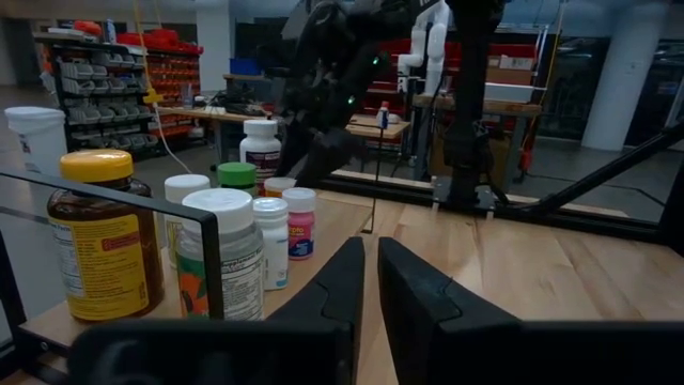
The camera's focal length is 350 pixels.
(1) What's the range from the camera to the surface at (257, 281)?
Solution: 267 mm
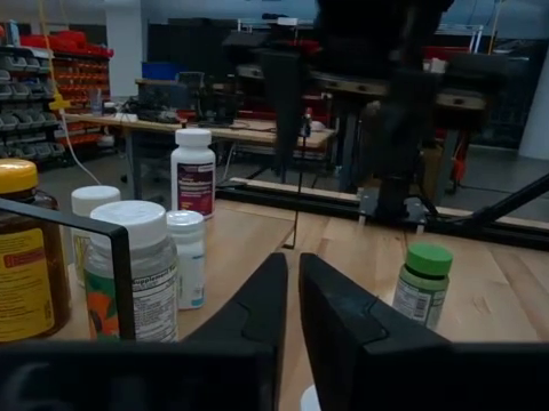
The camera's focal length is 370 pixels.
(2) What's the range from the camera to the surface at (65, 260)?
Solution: 305 mm
